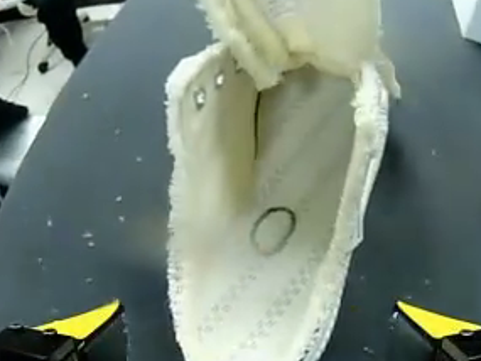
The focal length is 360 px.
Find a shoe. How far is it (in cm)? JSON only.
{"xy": [277, 113], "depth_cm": 24.4}
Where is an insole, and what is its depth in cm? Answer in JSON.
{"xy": [257, 274], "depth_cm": 19.1}
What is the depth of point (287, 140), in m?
0.233
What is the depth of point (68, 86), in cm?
29.4
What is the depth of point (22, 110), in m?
0.839
